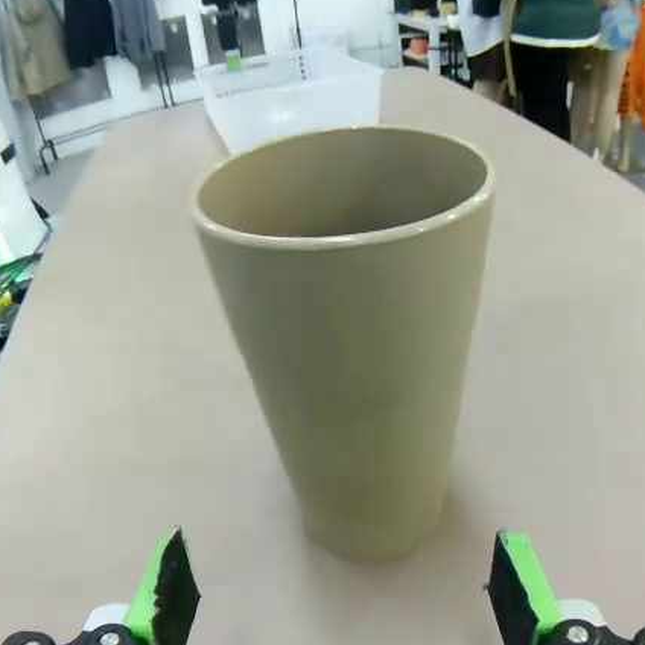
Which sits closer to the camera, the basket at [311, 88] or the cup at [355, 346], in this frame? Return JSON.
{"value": "cup"}

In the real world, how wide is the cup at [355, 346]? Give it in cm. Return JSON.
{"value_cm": 7.0}

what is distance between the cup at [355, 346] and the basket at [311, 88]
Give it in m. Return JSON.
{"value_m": 0.524}

